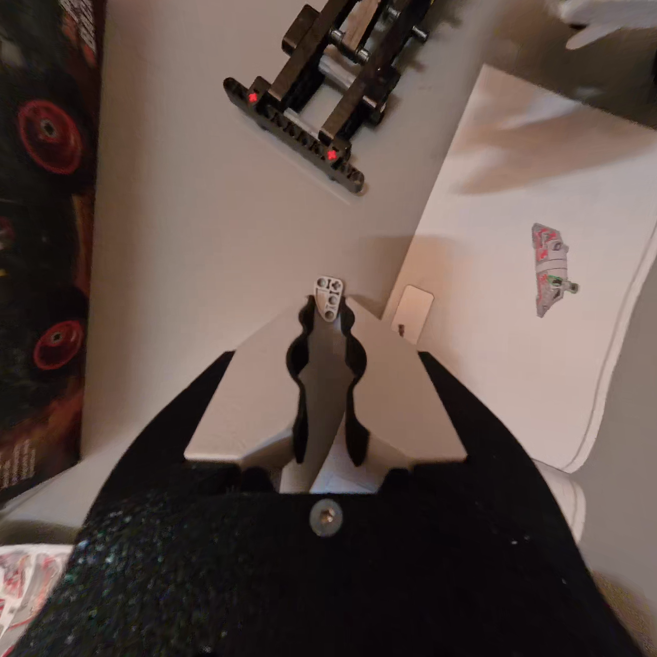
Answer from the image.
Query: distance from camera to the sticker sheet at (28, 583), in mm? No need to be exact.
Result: 148 millimetres
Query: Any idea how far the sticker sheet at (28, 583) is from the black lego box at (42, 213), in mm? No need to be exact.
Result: 193 millimetres
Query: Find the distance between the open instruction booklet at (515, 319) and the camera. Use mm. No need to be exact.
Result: 153 millimetres
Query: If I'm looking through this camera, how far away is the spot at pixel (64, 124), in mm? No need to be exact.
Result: 134 millimetres
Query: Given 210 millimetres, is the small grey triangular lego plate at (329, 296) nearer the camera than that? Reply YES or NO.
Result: YES
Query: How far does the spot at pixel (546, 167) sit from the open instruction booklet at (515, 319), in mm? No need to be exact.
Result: 88 millimetres
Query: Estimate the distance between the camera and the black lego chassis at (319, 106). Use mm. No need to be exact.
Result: 156 millimetres
